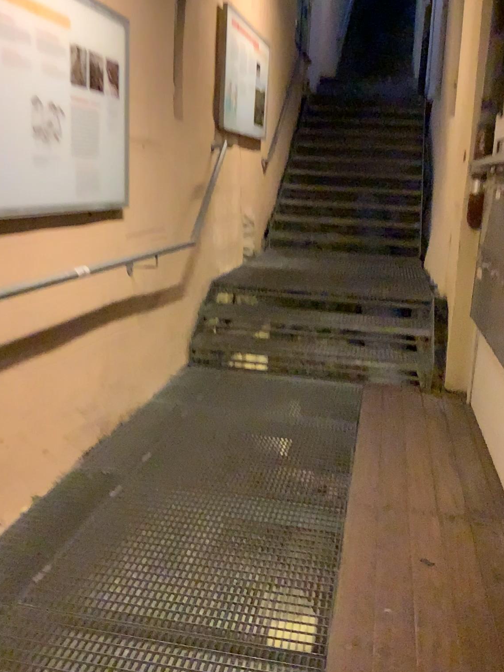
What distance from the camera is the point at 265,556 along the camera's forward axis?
2477mm

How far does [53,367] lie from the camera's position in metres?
2.95

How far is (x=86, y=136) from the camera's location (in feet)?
10.1

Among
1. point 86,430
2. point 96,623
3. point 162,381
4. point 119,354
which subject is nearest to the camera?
point 96,623

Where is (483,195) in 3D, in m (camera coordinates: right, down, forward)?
(1.33, -0.81, 4.01)

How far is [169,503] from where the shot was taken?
284cm

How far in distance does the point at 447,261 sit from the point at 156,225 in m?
1.83

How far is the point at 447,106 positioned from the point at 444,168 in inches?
15.0

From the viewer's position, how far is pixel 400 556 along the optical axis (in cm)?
250

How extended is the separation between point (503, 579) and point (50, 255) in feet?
6.78

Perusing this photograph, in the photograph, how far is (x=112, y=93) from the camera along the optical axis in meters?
3.34

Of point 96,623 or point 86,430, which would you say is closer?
point 96,623

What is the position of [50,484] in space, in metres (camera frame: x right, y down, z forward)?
(-0.83, 0.61, 2.90)

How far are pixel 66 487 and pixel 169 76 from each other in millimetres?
2587

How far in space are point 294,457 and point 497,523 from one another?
0.97 m

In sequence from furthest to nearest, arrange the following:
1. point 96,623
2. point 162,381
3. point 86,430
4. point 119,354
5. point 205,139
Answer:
point 205,139
point 162,381
point 119,354
point 86,430
point 96,623

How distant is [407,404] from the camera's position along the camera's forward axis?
4.20 m

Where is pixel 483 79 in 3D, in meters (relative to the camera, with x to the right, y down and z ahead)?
(1.35, -1.49, 4.04)

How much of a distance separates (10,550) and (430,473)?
1.85 metres

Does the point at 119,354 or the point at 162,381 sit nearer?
the point at 119,354

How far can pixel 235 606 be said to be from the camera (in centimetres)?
218

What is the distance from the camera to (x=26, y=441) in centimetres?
273

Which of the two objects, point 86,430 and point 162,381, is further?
point 162,381
